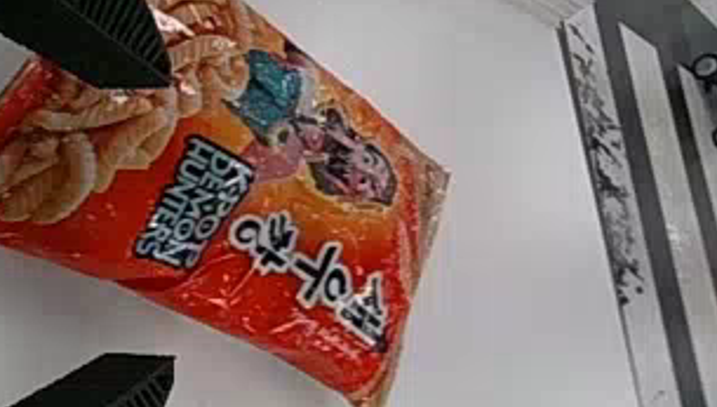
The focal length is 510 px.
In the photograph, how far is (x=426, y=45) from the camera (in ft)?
1.344

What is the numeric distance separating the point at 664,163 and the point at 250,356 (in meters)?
3.265

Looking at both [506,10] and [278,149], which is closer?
[278,149]

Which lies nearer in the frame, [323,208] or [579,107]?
[323,208]

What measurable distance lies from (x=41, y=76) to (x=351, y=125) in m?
0.137

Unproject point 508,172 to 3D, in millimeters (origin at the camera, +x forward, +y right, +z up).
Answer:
(439, 129, 26)

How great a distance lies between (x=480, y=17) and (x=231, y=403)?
15.59 inches

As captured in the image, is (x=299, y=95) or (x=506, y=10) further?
(x=506, y=10)

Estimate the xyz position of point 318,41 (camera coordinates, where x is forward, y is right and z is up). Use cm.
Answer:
(33.4, -2.6, 10.5)

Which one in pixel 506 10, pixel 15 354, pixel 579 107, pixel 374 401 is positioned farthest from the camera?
pixel 579 107

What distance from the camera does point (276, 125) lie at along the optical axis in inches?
8.90

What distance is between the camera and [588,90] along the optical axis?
8.183ft

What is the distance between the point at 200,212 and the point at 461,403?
22.7cm

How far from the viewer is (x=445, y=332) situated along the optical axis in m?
0.341

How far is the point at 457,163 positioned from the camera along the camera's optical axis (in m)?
0.397

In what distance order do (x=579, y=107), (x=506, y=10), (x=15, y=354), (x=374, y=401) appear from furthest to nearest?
(x=579, y=107), (x=506, y=10), (x=374, y=401), (x=15, y=354)

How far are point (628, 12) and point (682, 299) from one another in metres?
1.777

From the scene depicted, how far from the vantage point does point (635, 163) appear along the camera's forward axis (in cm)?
265.7

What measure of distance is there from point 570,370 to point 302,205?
316mm

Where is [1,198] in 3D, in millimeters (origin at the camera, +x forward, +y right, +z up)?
(168, -118, 1)

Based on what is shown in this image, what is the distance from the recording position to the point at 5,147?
171 millimetres

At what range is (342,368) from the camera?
0.230 m

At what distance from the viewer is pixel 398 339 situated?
0.250 m
